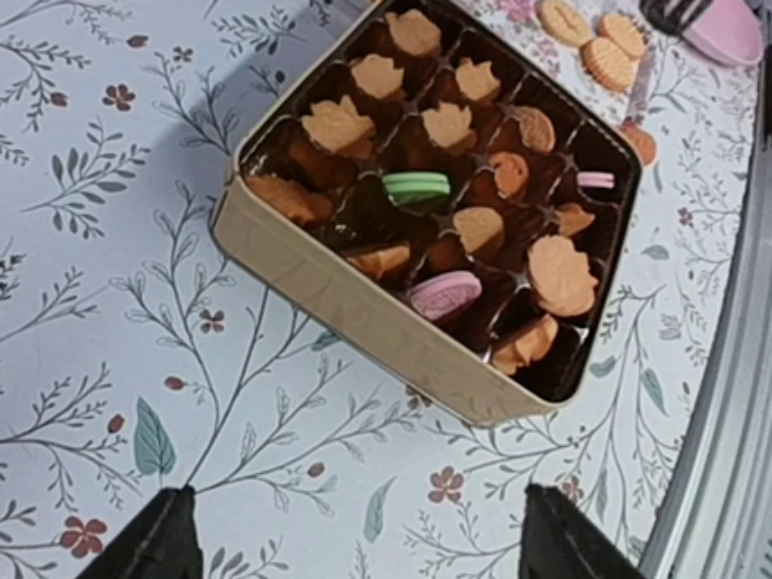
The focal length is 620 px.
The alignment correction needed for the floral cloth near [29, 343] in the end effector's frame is 13.8 cm left and 6.2 cm down.
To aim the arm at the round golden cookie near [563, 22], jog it 15.8 cm right and 2.5 cm up.
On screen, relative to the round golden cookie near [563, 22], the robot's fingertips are lower.
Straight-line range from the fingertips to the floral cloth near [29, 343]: 19.2 cm.
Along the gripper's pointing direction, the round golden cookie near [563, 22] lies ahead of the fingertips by 40.6 cm.
